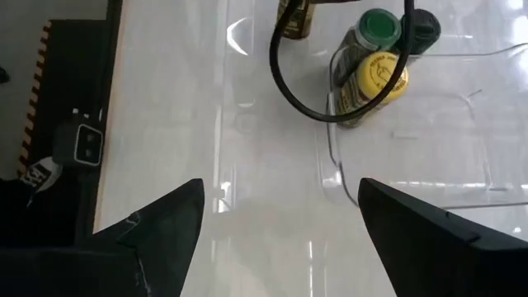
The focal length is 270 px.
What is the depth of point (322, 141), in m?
0.359
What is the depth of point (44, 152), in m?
1.135
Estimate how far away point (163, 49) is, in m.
0.378
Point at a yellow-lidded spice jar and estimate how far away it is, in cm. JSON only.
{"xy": [365, 83], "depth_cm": 25.8}
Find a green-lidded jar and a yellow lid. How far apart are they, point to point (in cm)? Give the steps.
Green-lidded jar: at (373, 36), depth ≈ 27.4 cm
Yellow lid: at (376, 67), depth ≈ 25.8 cm
Gap in the image plane ≈ 3.6 cm
Depth gap = 27.4 - 25.8 = 1.6 cm
Total distance = √(gap in the image plane² + depth gap²) = √(3.6² + 1.6²) = 3.9 cm
